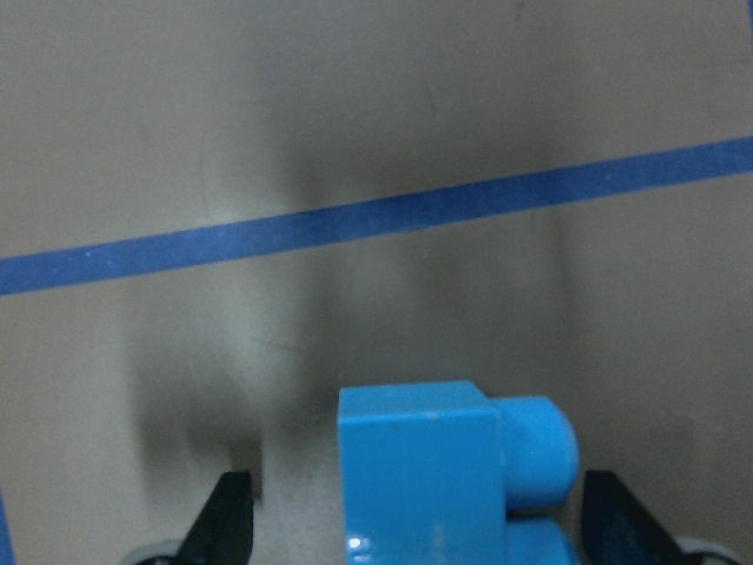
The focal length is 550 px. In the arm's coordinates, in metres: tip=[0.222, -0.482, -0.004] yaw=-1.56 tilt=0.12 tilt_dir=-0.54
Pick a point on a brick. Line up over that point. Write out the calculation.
Brick: at (414, 462)
Spot straight below the gripper: (421, 480)
Error right in the image: about -0.006 m
Error up in the image: about 0.018 m
Image right, in the arm's axes = (cos(yaw), sin(yaw)) = (cos(-1.56), sin(-1.56)) = (0.011, -1.000)
Image up, in the arm's axes = (-sin(yaw), cos(yaw)) = (1.000, 0.011)
Move = error right * image right + error up * image up = -0.006 * (0.011, -1.000) + 0.018 * (1.000, 0.011) = (0.018, 0.006) m
New position = tip + move = (0.222, -0.482) + (0.018, 0.006) = (0.240, -0.476) m
Distance to move = sqrt(0.018^2 + 0.006^2) = 0.019 m
Lined up before the move (within 0.02 m)? 0.019 < 0.02, so yes
